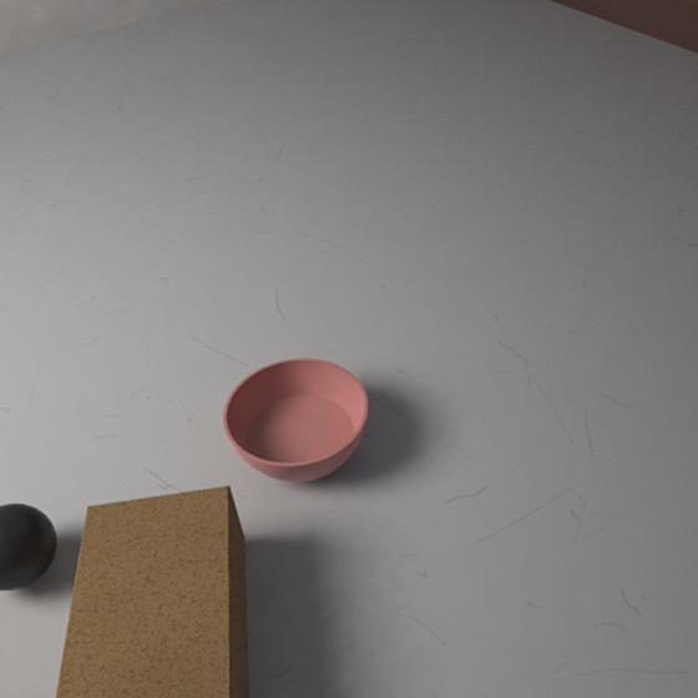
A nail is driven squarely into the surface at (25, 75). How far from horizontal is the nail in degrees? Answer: 90°
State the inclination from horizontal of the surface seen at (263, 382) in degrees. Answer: 76°
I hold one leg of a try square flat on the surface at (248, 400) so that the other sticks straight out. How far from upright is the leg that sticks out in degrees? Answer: 71°
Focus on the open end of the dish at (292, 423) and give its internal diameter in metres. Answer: 0.07 metres
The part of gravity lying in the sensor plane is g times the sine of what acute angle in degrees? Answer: 47°
